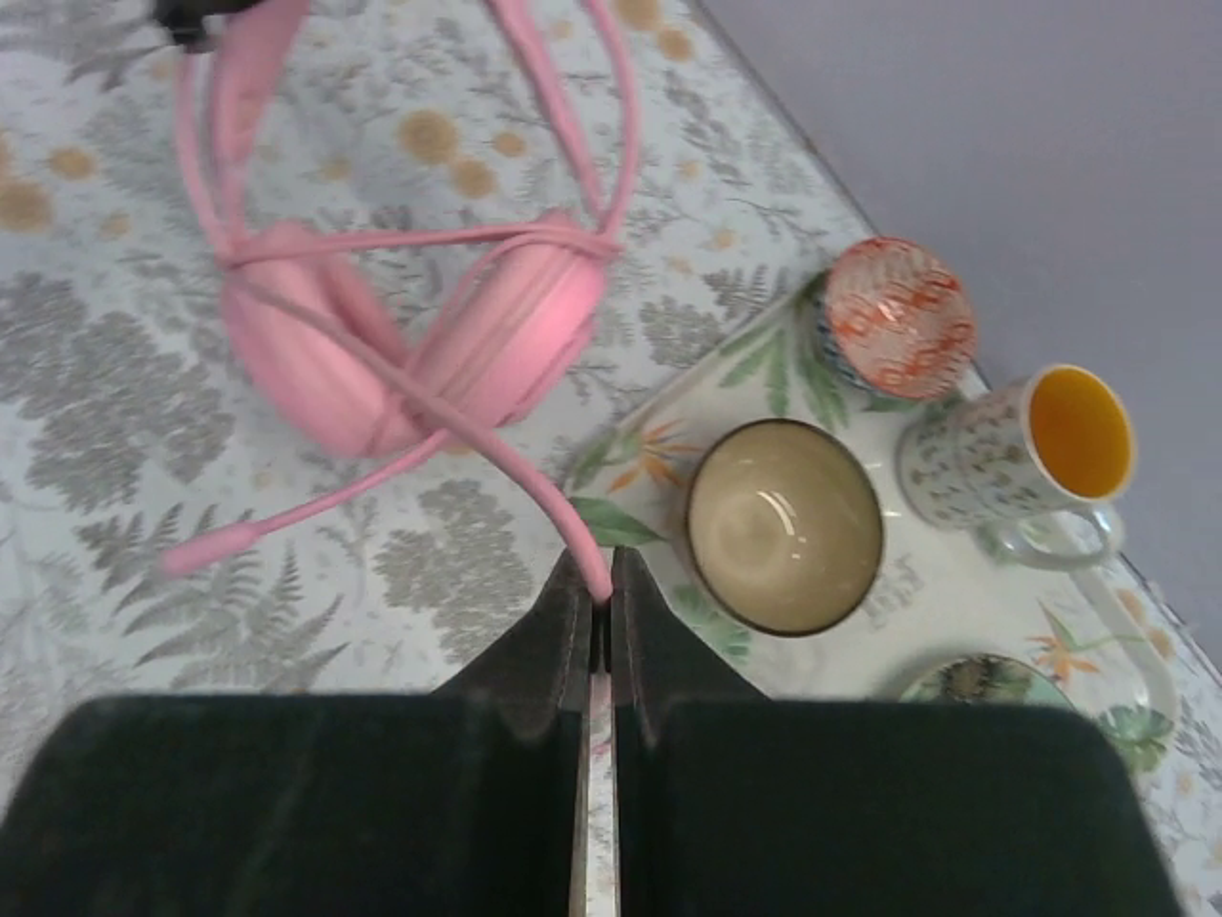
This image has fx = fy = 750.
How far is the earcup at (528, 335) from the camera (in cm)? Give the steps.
Real size ~ 4.9 cm
Opposite edges: (476, 292), (565, 367)
Size in the image = sqrt((565 - 476)**2 + (367 - 292)**2) = 116 px
Depth = focal length * real size / size in the image = 750 * 4.9 / 116 = 31.7 cm
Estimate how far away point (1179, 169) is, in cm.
43.1
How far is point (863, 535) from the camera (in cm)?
46.8
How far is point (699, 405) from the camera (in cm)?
52.0
